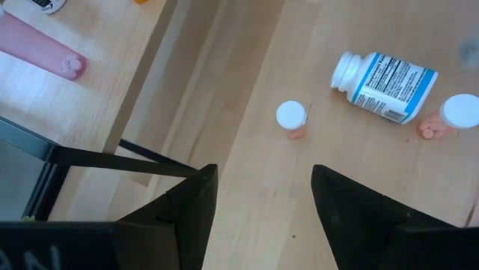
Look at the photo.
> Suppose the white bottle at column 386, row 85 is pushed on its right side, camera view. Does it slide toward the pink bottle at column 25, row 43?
yes
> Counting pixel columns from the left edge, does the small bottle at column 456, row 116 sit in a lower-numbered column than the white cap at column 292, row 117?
no
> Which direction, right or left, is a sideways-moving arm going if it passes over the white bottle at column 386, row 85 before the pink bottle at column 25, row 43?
left
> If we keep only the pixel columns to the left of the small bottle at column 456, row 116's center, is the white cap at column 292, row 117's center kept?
yes
